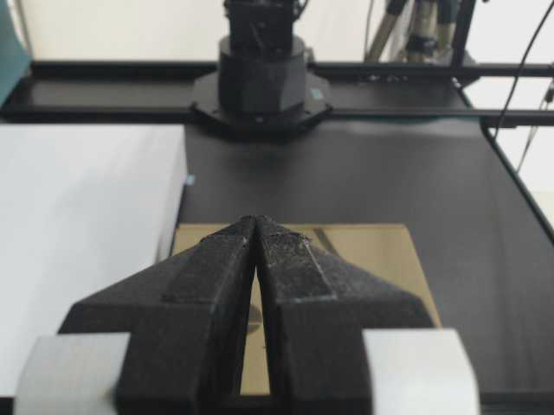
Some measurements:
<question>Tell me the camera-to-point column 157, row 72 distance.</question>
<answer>Roughly 0.876 metres.</answer>
